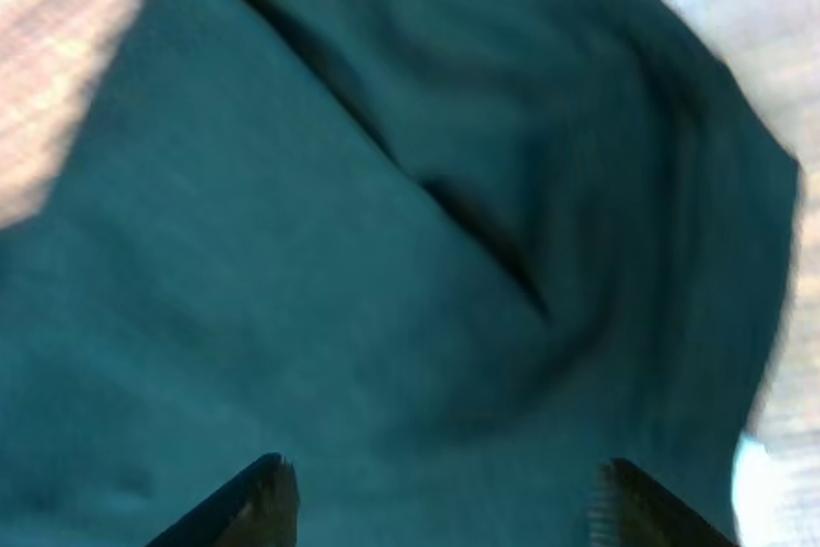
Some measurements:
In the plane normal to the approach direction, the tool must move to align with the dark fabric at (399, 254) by 1.3 cm to the left and 0.0 cm up.
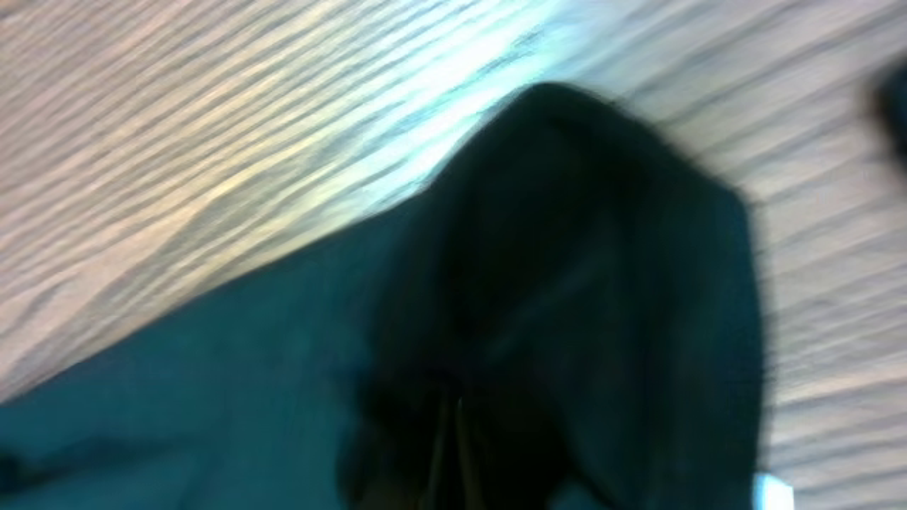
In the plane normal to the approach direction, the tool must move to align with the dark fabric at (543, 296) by 2.7 cm to the right and 0.3 cm up.
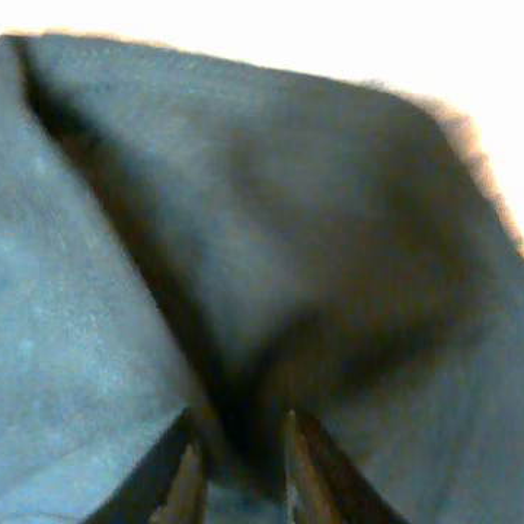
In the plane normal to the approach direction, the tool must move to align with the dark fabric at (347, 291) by 2.8 cm to the right and 0.9 cm up.
